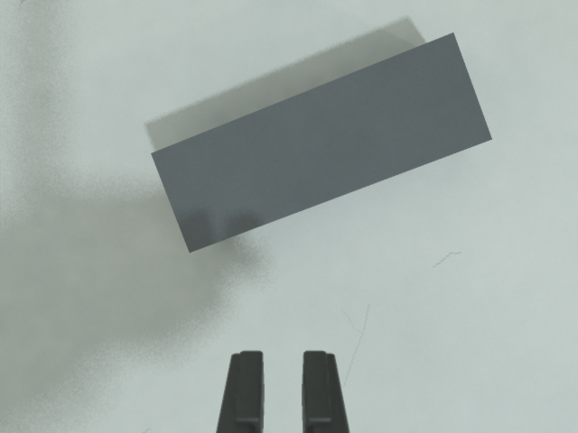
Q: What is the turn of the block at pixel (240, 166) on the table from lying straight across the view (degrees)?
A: 21 deg.
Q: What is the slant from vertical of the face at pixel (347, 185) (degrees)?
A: 90 deg.
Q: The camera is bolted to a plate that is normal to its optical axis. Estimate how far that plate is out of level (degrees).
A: 6 deg.
